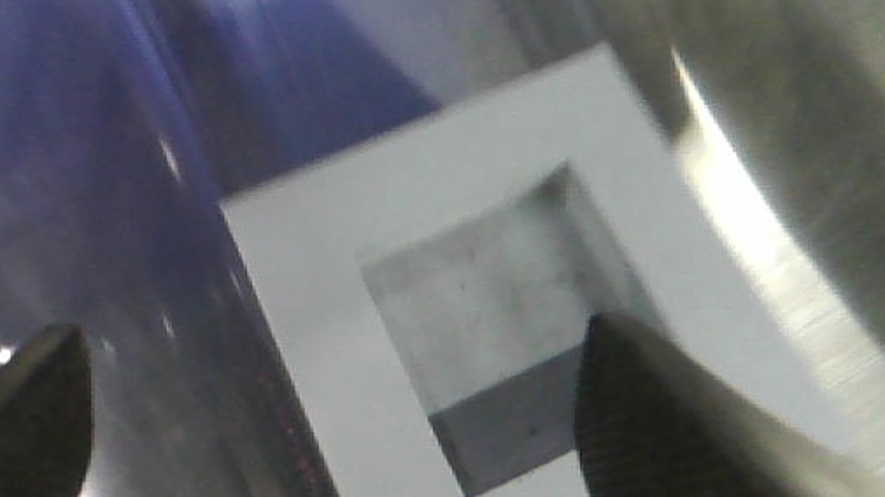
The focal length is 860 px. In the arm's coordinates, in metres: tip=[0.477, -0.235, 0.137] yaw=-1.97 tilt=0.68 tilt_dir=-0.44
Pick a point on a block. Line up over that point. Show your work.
Block: at (321, 305)
Where the gripper would land: (327, 395)
Offset right in the image ≈ -0.001 m
Offset up in the image ≈ 0.017 m
Image right, in the arm's axes = (cos(yaw), sin(yaw)) = (cos(-1.97), sin(-1.97)) = (-0.389, -0.921)
Image up, in the arm's axes = (-sin(yaw), cos(yaw)) = (0.921, -0.389)
Move = offset right × image right + offset up × image up = -0.001 × (-0.389, -0.921) + 0.017 × (0.921, -0.389) = (0.016, -0.006) m
New position = tip + move = (0.477, -0.235) + (0.016, -0.006) = (0.493, -0.241) m
Distance to move = √(0.016² + (-0.006)²) = 0.017 m
Lined up before moving (within 0.02 m)? 0.017 < 0.02, so yes
